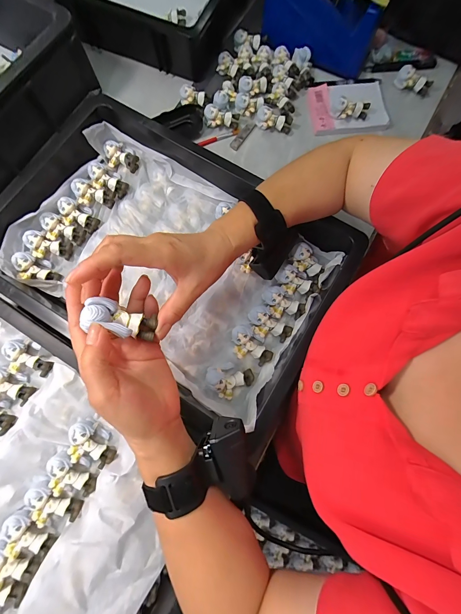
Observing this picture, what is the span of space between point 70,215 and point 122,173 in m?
0.109

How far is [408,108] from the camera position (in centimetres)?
46.7

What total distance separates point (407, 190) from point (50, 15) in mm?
539

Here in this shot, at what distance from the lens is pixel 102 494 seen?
12.11 inches

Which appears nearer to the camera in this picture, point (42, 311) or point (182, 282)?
point (182, 282)

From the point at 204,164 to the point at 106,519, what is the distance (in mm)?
461

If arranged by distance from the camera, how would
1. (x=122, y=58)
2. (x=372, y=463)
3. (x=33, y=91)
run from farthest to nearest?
(x=122, y=58), (x=33, y=91), (x=372, y=463)

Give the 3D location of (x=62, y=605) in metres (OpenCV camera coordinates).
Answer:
(-0.175, 0.312, 0.285)

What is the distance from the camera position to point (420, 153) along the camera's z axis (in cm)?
24.9

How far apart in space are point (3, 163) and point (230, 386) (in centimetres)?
47.4

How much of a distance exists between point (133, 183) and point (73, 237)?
0.422 feet

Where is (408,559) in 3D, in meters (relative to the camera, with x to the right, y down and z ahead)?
(0.107, 0.152, 0.165)

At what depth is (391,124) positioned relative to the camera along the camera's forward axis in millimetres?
465

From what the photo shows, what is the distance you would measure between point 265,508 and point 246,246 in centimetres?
68.0

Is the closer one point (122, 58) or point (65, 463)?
point (65, 463)

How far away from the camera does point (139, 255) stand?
0.227m

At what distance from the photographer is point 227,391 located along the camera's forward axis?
0.356m

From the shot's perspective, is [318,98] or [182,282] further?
[318,98]

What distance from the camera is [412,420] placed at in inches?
8.35

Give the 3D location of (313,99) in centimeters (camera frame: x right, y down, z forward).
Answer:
(14.6, -36.5, 48.1)

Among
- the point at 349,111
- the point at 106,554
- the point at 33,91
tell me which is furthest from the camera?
the point at 349,111

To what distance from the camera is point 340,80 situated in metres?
0.473

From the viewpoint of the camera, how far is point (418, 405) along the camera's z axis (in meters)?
0.212
